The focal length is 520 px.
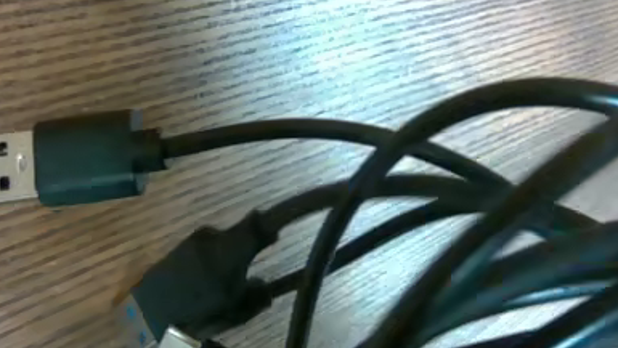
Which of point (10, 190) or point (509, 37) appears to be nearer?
point (10, 190)

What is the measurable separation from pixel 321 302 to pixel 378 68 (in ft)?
0.234

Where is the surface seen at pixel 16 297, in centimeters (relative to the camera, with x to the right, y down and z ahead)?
(-5.9, 2.5, 10.1)

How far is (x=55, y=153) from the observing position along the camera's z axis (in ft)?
0.321

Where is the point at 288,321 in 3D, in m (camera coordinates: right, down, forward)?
(-0.006, 0.043, 0.150)

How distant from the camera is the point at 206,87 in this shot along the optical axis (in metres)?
0.120

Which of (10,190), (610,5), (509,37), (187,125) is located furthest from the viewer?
(610,5)

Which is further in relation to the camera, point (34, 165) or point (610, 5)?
point (610, 5)

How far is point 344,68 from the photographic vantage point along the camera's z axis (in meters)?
0.145

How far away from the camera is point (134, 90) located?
4.31 inches

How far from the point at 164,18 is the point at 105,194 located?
39 mm

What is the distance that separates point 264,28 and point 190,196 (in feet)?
0.143

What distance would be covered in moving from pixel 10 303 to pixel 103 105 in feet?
0.145

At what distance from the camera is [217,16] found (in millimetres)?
119

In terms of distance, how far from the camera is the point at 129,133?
103 millimetres

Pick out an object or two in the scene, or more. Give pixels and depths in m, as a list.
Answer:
- USB plug (47,165): 0.098 m

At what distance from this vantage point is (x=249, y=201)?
0.438 ft

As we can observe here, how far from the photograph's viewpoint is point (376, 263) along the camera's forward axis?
170mm
